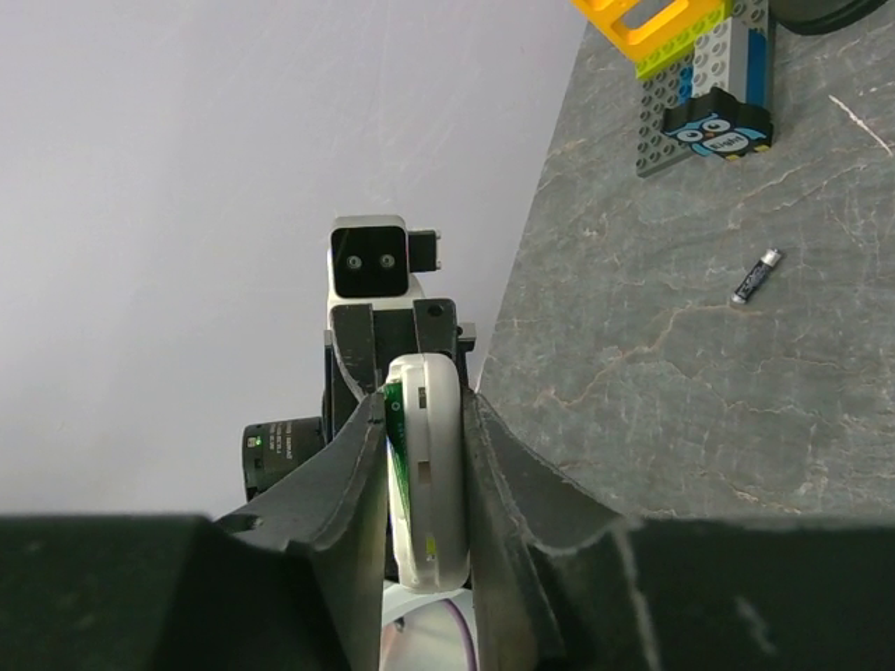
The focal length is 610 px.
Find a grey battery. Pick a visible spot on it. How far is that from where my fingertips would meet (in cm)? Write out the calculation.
Where the fingertips would meet: at (427, 407), depth ≈ 14.9 cm
Grey battery: at (768, 262), depth ≈ 40.8 cm
Ahead = object depth - fingertip depth = 40.8 - 14.9 = 25.9 cm
Right of the fingertips ≈ 22.9 cm
Down from the fingertips ≈ -6.8 cm
Straight-line distance = √(ahead² + right² + down²) = √(25.9² + 22.9² + (-6.8)²) = 35.2 cm
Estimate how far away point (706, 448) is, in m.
0.427
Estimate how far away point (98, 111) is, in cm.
59.0
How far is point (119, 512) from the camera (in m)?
0.682
